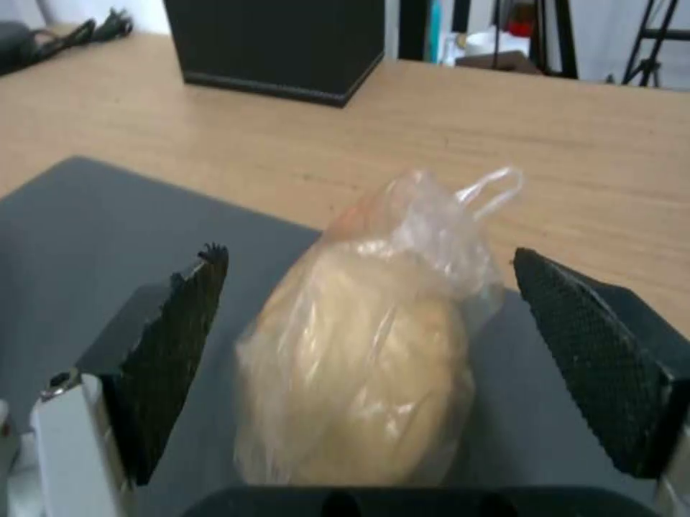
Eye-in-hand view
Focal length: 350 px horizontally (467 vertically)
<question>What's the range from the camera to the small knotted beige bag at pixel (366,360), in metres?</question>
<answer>Its depth is about 0.095 m.</answer>
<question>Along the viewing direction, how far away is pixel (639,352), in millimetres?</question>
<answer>72 mm, roughly.</answer>
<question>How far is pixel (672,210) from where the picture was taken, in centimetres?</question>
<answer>Approximately 20.8 cm.</answer>
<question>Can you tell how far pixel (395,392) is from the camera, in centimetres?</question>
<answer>It's roughly 9.4 cm from the lens.</answer>
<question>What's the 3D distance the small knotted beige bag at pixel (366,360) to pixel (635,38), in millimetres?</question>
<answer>I'd say 2768 mm.</answer>
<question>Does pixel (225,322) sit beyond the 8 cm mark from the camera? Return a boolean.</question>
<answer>true</answer>
